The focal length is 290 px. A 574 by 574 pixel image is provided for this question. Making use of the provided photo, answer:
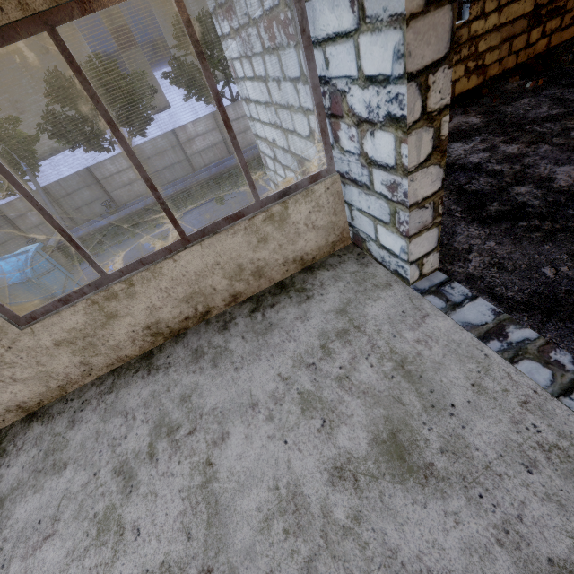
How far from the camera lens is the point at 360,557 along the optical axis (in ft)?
4.60

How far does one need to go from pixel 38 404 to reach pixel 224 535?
234cm

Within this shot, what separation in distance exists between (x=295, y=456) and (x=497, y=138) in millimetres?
4596

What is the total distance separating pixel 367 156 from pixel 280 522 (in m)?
2.43

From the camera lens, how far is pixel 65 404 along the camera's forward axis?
2.71 m

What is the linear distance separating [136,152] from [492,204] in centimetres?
2119

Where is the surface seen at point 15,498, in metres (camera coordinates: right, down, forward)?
(-2.05, 1.60, 2.17)

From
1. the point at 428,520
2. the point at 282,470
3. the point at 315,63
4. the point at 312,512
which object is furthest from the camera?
the point at 315,63

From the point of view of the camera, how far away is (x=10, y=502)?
216cm

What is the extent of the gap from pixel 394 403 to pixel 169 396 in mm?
1781

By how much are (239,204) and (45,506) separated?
51.8ft

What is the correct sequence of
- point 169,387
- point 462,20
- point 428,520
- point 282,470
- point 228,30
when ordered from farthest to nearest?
1. point 462,20
2. point 228,30
3. point 169,387
4. point 282,470
5. point 428,520

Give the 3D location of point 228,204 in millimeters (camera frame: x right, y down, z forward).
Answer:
(-3464, -4891, 16922)

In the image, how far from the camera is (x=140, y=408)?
2.42 metres

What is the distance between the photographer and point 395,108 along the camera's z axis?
1.66 m

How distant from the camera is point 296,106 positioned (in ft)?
9.15

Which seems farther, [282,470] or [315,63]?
[315,63]

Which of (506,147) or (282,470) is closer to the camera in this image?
(282,470)

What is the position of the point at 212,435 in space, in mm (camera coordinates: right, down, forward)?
(-540, 1070, 2068)

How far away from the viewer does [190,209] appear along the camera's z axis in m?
18.1

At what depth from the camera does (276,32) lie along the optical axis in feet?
8.05

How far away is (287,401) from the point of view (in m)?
2.09

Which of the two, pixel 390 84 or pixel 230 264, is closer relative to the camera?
pixel 390 84
